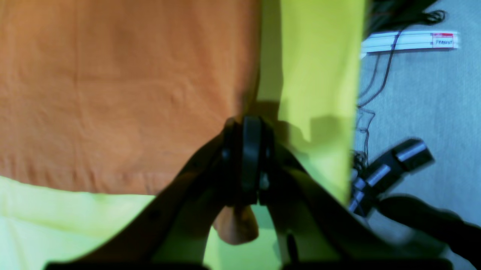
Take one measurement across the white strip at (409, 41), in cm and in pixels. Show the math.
Physical span ≈ 6.6 cm
Edge pixels: (408, 31), (410, 49)
Apparent span = sqrt((410 - 408)^2 + (49 - 31)^2) = 18 px
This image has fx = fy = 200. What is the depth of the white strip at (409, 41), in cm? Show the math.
Depth = focal length * physical span / apparent span = 200 * 6.6 / 18 = 73.3 cm
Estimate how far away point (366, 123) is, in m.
0.807
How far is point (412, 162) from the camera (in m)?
0.757
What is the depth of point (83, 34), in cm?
18.2
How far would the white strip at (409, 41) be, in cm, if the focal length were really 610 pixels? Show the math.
Depth = focal length * physical span / apparent span = 610 * 6.6 / 18 = 223.7 cm
